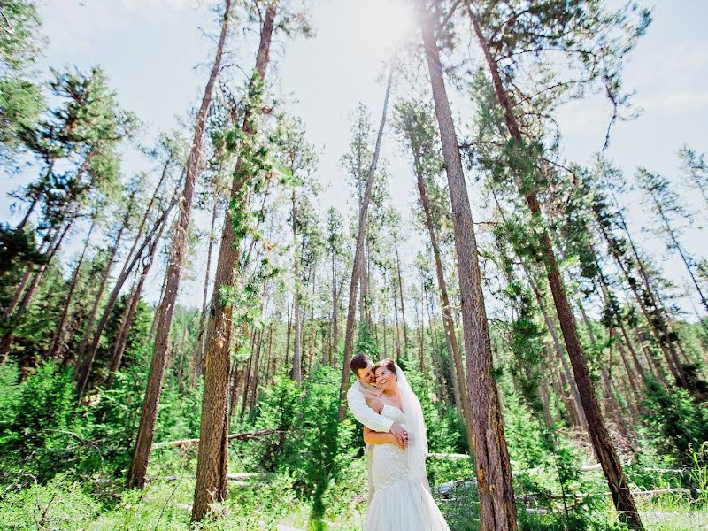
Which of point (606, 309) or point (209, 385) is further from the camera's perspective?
point (606, 309)

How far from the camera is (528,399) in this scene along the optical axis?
4.63m

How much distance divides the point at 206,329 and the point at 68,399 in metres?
8.16

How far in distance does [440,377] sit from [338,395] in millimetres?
23898

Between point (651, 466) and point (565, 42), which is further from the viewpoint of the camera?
point (651, 466)

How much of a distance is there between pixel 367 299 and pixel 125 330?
10791 millimetres

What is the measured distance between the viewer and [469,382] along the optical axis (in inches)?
169

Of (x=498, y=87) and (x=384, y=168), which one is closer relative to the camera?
(x=498, y=87)

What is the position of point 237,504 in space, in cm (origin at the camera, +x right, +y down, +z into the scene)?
(-188, 390, 535)

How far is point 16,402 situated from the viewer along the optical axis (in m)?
8.85

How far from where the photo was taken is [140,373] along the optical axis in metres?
10.9

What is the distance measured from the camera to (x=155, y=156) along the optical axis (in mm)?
16187

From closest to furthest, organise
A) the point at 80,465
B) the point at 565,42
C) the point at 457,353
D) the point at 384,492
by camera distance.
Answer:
1. the point at 384,492
2. the point at 565,42
3. the point at 80,465
4. the point at 457,353

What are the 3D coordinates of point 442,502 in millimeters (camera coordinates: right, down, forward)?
(1995, 5274, 7177)

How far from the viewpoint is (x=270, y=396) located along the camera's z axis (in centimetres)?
1008

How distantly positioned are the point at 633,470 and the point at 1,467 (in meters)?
14.3

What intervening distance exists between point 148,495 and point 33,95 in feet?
43.4

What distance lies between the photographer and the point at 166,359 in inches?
280

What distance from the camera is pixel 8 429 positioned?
8174 millimetres

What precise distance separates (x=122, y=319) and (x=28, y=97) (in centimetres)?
1229

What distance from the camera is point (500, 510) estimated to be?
3657 millimetres

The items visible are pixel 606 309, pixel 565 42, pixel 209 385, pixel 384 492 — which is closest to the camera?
pixel 384 492

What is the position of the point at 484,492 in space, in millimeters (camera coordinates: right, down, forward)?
(1555, 2692, 3804)
